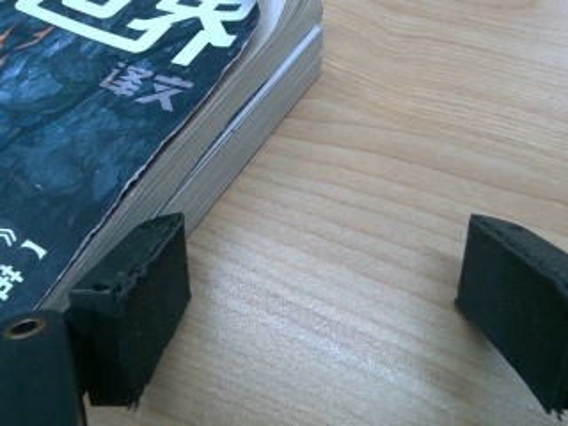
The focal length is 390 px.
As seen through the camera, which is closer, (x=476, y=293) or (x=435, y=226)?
(x=476, y=293)

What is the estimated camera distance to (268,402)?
3.60 inches

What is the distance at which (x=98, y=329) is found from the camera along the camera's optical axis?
5.9 centimetres

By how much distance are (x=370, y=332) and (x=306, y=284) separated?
21mm

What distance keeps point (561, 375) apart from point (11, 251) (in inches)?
4.09

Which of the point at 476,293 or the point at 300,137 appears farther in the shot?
the point at 300,137

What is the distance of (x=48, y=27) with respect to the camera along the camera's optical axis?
121 millimetres

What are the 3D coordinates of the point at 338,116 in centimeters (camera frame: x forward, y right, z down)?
(13.5, 1.9, -3.4)

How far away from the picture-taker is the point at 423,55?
0.15m

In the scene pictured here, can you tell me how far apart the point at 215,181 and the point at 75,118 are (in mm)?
39

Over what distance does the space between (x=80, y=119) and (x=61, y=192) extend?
2.3 cm

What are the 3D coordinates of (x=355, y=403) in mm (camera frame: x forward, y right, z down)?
(91, 17, 45)

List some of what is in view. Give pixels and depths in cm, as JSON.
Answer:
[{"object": "flat magazine", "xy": [208, 151], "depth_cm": 10.4}]

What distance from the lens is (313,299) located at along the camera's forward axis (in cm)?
10.3

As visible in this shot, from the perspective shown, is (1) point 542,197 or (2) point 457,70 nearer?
(1) point 542,197

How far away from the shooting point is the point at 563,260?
0.217ft

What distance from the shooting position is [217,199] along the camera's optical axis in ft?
0.39

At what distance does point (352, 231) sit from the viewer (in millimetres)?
113
